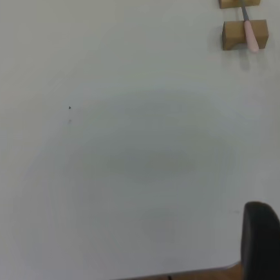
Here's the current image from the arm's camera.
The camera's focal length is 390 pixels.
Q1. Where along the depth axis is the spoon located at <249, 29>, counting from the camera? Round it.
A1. Looks like 22 inches.

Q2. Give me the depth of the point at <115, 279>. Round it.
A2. 18 inches from the camera.

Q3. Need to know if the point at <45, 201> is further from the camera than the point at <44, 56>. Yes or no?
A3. No.

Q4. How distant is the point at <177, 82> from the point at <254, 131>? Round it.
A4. Roughly 5 inches.

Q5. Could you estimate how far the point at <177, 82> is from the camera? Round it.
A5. Close to 22 inches.

